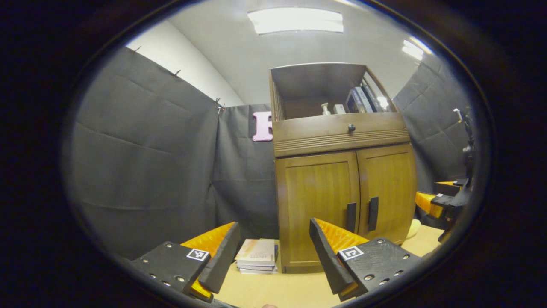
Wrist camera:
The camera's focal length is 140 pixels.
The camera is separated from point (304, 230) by 292 millimetres.
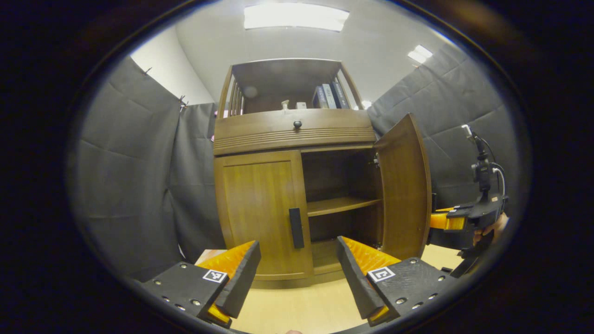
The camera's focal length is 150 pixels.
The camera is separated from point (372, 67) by 584 millimetres.
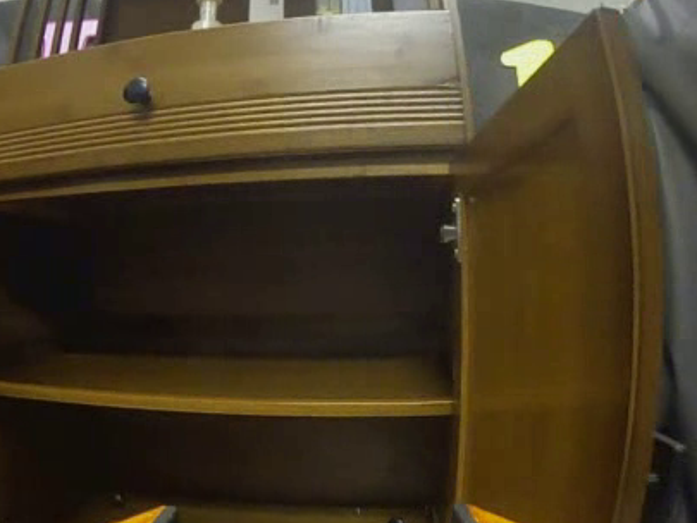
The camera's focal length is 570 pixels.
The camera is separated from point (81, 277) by 779 millimetres.
